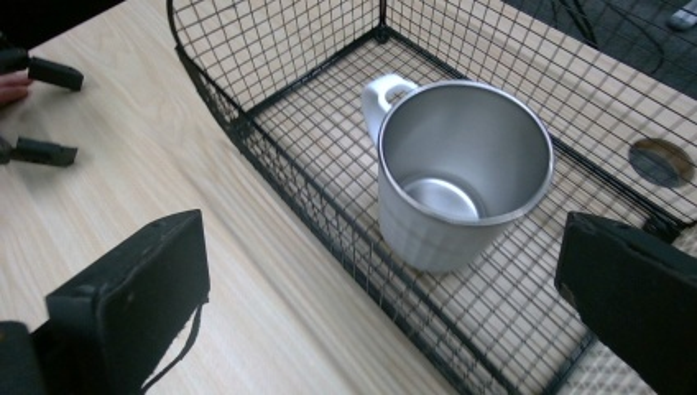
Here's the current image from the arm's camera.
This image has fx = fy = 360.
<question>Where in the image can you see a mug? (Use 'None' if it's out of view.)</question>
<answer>(461, 186)</answer>
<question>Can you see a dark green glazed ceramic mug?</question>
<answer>no</answer>
